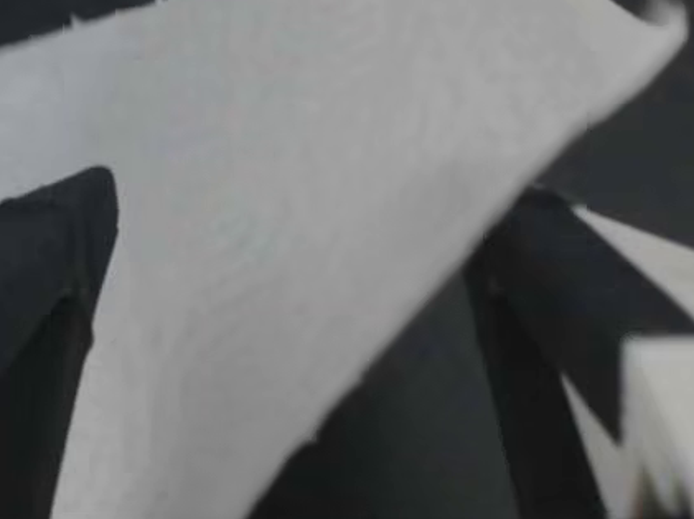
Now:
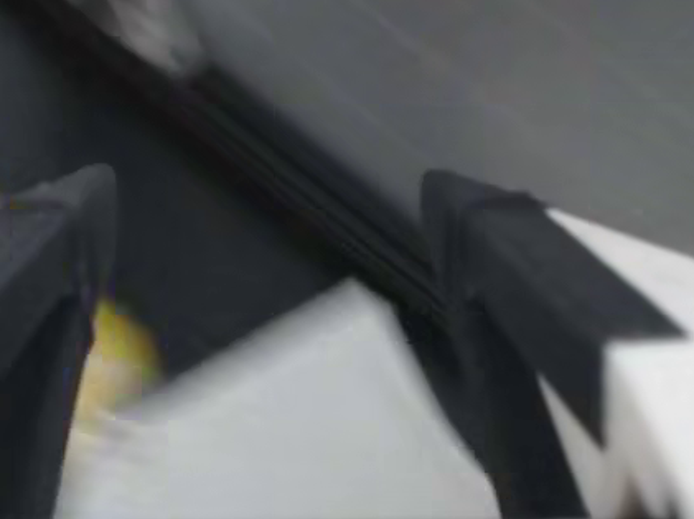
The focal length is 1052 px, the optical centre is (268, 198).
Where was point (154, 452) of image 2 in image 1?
[57, 121]
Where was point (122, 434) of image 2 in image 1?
out of view
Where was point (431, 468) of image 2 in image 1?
[548, 36]
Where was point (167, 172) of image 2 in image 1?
out of view
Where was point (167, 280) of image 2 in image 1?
out of view
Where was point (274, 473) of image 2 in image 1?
[278, 107]
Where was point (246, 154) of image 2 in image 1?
out of view
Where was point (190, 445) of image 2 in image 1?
[119, 95]
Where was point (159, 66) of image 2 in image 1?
out of view
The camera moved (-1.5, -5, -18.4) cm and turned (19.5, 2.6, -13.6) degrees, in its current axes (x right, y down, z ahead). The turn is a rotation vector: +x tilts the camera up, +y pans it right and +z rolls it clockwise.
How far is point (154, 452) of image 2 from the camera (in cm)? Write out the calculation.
Match in image 1: (57, 121)
Lens distortion: small
Corrected for the turn = (57, 121) rotated by (-19.5, -2.6, 13.6) degrees = (-18, 427)
Parallax in x = -18 − 154 = -172 px
Pixels from centre = -18 − 268 = -286 px
Depth = (focal length × move right − pixels from centre × move ahead) ÷ parallax = (1052 × (-1.5) − (-286) × (-18.4)) ÷ (-172) = (-1578 − 5262.4) ÷ (-172) = -6840.4 ÷ (-172) = 39.8 cm
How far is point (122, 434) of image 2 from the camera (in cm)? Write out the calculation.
Match in image 1: out of view, so can't triangulate
Estimated depth ≈ 39.8 cm
